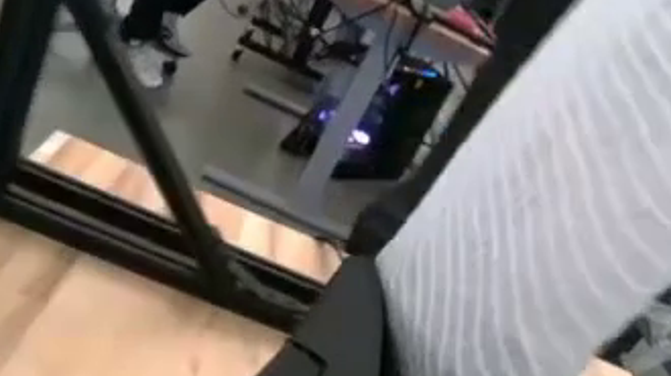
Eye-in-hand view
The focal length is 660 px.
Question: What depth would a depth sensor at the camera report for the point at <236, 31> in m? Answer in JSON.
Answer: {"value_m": 3.54}

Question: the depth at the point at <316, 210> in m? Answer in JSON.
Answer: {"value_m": 2.31}

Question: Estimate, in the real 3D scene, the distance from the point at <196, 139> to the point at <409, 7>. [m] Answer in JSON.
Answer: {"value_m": 0.92}

